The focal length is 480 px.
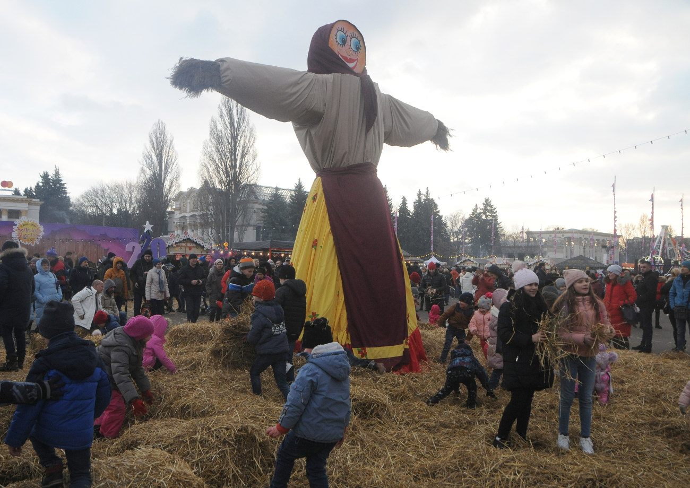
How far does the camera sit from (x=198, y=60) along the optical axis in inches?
222

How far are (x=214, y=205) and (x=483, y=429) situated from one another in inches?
1431

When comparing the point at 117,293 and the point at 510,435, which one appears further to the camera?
the point at 117,293

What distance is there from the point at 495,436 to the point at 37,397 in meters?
3.75

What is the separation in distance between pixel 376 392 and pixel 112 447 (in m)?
2.59

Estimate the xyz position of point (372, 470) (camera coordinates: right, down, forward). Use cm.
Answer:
(22, 182, 388)

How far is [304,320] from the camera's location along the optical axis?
6.33m

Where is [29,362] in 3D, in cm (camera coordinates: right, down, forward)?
(-476, 178, 729)

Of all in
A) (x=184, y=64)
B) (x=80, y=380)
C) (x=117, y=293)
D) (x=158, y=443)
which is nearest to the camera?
(x=80, y=380)

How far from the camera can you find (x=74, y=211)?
6278 cm

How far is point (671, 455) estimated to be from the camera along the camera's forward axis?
14.4ft

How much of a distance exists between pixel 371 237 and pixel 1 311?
508 cm

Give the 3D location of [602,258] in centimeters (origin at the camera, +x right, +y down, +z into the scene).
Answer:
(3832, 217, 7206)

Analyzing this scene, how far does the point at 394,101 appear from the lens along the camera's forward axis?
7598 mm

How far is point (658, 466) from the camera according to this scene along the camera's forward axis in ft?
13.5

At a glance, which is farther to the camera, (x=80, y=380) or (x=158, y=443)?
(x=158, y=443)

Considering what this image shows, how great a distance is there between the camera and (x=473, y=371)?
18.3 ft

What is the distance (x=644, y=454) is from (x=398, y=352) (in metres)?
3.02

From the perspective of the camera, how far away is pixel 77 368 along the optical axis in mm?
3223

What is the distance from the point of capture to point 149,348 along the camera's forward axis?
19.7 ft

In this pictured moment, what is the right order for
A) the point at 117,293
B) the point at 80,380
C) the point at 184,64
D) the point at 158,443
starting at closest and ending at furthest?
the point at 80,380
the point at 158,443
the point at 184,64
the point at 117,293

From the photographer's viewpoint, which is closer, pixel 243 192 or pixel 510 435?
pixel 510 435

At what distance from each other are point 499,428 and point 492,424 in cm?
54
